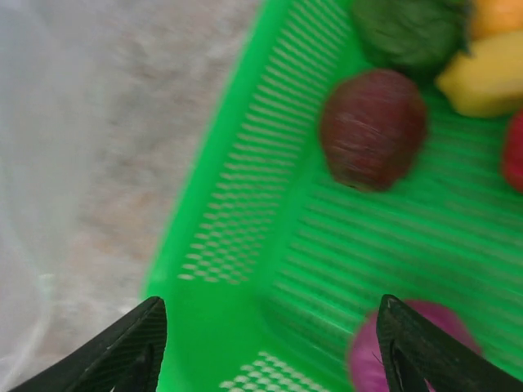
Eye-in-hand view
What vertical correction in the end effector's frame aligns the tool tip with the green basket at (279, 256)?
89 millimetres down.
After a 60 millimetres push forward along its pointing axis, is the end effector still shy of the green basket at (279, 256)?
Yes.
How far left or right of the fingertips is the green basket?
8 millimetres right.
